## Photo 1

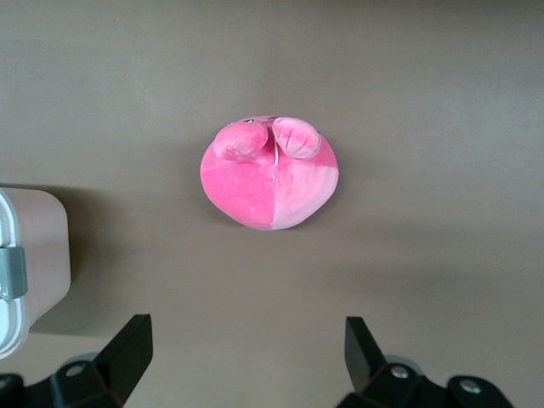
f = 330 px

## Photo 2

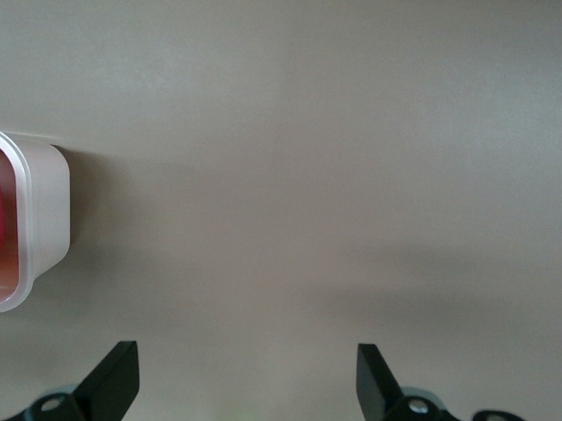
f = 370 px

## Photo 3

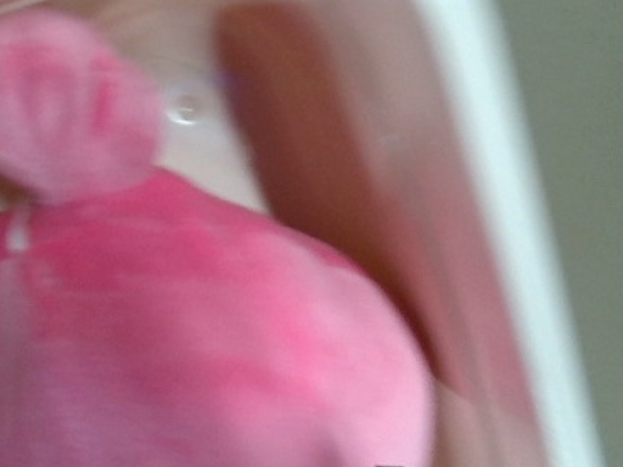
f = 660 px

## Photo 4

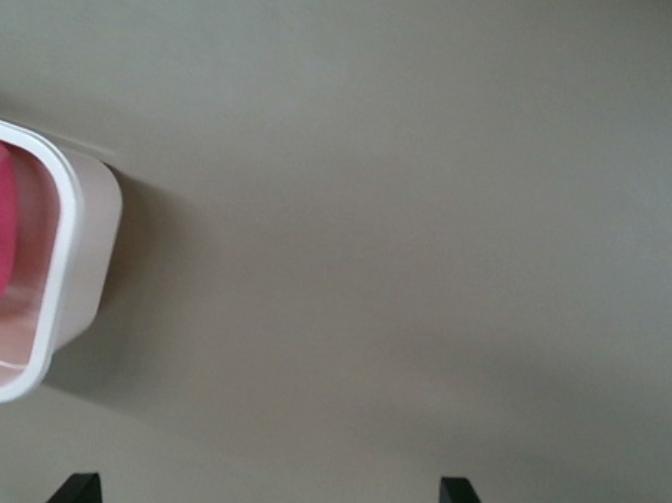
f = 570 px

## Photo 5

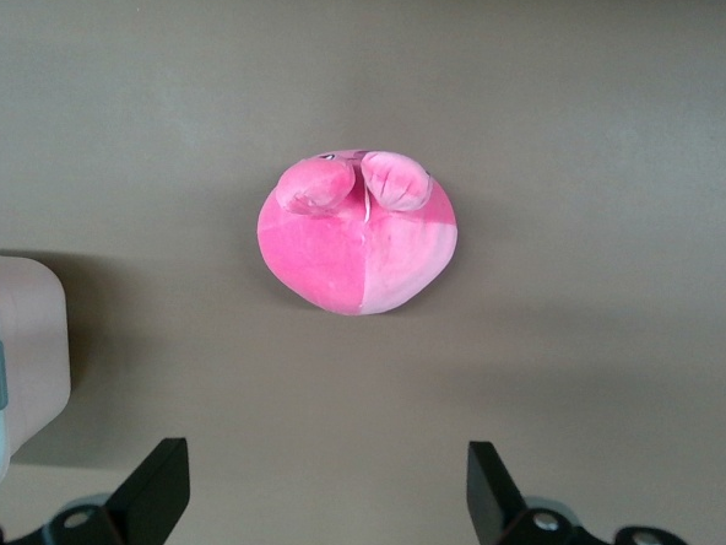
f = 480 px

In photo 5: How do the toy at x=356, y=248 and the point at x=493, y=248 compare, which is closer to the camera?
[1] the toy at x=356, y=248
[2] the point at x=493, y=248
[1] the toy at x=356, y=248

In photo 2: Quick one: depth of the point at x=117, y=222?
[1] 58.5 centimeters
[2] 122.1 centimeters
[1] 58.5 centimeters

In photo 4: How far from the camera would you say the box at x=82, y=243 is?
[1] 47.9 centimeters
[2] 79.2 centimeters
[1] 47.9 centimeters

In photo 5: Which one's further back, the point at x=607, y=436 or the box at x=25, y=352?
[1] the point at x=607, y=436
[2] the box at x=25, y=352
[1] the point at x=607, y=436

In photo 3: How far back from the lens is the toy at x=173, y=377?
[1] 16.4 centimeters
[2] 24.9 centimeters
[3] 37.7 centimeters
[1] 16.4 centimeters

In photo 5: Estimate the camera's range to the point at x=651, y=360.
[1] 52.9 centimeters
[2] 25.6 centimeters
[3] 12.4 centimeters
[1] 52.9 centimeters

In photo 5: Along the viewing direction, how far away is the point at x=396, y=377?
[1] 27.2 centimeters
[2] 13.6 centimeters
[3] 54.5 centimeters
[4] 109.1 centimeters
[3] 54.5 centimeters

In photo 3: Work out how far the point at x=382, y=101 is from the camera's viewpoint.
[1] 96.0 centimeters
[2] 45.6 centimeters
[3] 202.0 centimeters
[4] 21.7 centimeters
[4] 21.7 centimeters

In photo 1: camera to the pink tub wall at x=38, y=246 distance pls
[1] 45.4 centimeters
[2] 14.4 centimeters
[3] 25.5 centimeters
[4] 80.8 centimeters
[1] 45.4 centimeters

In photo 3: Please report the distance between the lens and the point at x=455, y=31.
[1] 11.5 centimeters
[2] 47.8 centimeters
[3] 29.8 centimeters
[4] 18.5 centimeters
[4] 18.5 centimeters

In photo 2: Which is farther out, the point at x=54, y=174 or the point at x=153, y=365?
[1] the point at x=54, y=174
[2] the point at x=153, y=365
[2] the point at x=153, y=365

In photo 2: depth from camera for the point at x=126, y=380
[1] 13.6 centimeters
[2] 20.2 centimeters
[1] 13.6 centimeters

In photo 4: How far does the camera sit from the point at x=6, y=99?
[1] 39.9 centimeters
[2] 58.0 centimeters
[2] 58.0 centimeters

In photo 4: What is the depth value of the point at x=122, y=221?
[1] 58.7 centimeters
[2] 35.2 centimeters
[1] 58.7 centimeters

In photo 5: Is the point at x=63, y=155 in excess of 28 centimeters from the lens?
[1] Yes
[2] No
[1] Yes

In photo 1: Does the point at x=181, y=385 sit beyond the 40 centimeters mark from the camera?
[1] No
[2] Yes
[2] Yes

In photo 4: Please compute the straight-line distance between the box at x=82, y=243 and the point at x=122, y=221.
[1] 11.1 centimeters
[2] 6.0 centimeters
[1] 11.1 centimeters

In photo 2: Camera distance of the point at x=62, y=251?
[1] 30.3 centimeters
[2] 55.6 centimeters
[2] 55.6 centimeters

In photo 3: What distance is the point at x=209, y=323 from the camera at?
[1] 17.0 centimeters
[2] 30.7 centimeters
[1] 17.0 centimeters

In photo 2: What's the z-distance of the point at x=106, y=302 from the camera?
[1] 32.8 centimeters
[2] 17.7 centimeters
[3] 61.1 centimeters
[3] 61.1 centimeters

